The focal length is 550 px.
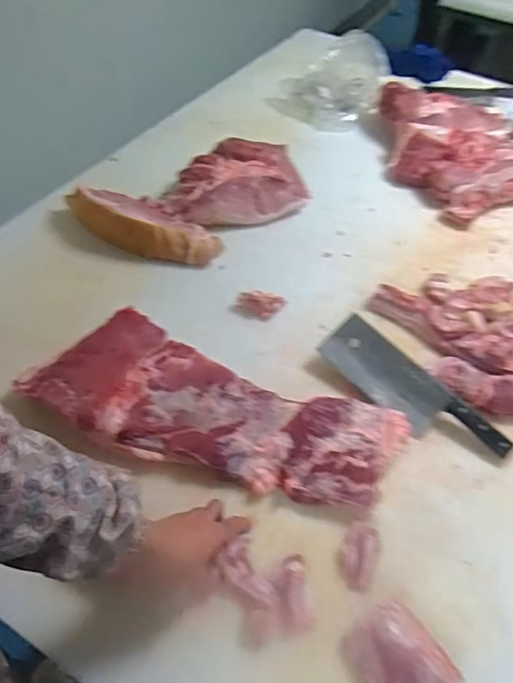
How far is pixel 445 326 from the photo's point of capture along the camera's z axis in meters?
1.01

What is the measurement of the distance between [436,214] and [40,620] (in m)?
1.13

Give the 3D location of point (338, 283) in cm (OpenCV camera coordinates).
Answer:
(16.9, -12.1, 112.7)

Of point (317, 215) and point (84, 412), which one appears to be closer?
point (84, 412)

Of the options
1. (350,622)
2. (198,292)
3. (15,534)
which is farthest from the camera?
(198,292)

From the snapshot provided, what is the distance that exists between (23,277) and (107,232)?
211 mm

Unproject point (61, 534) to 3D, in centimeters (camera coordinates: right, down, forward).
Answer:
(-17.5, 17.3, 49.4)

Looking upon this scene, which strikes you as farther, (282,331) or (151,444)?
(282,331)

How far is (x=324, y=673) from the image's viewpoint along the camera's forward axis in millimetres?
671

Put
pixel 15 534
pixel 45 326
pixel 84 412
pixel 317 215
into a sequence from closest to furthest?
pixel 15 534
pixel 84 412
pixel 45 326
pixel 317 215

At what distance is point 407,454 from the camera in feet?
2.87

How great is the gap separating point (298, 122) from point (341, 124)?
12.6cm

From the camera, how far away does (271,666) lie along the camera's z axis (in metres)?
0.68

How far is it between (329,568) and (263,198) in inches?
30.79

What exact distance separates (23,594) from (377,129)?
137.9cm

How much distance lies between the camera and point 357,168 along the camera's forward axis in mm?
1441

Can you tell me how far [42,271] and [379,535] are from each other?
0.79 meters

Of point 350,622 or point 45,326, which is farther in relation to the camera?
point 45,326

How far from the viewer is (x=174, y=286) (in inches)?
43.68

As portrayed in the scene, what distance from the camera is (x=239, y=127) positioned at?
1.56m

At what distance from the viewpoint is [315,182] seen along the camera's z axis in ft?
4.59

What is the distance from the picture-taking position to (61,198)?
1.22 meters

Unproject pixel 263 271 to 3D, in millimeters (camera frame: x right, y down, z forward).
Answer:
(14, -148, 1152)
